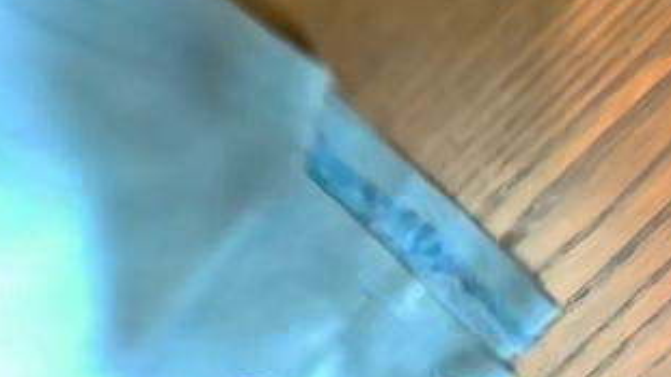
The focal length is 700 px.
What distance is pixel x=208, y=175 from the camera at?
Close to 0.138m.
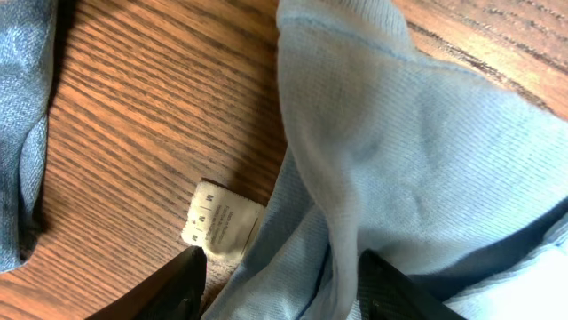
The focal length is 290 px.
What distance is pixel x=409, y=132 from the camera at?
Close to 0.076m.
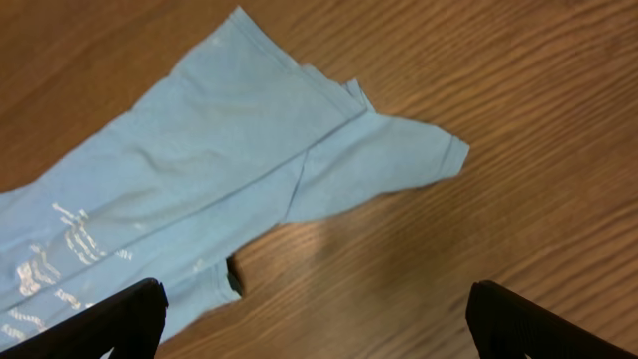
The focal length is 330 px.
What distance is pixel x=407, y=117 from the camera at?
Close to 0.280m.
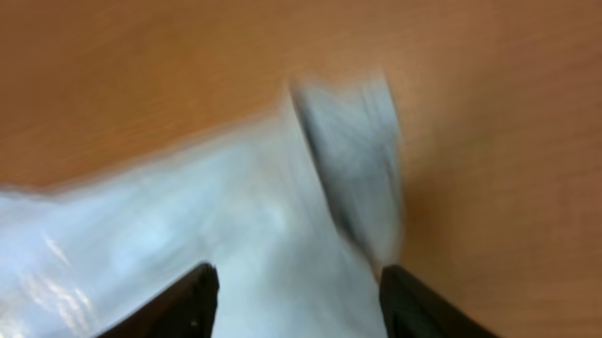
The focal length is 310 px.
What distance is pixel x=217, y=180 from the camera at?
Close to 0.206m.
